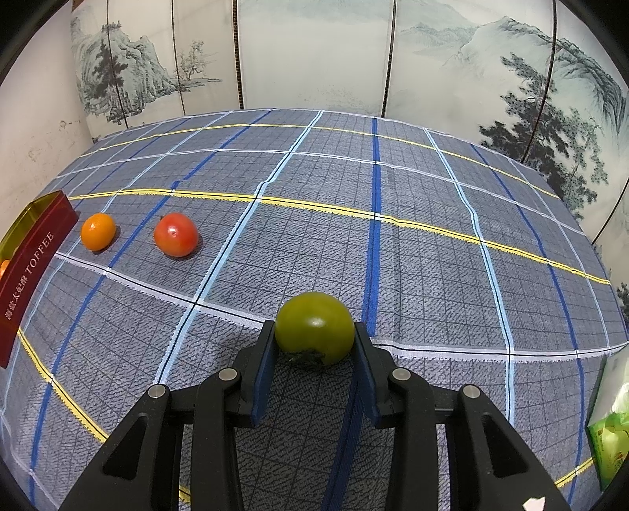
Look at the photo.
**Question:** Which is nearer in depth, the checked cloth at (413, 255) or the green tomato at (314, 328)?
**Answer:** the green tomato

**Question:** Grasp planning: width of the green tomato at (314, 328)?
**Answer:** 3.5 cm

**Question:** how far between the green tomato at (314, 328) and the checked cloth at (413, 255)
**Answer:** 10.7 cm

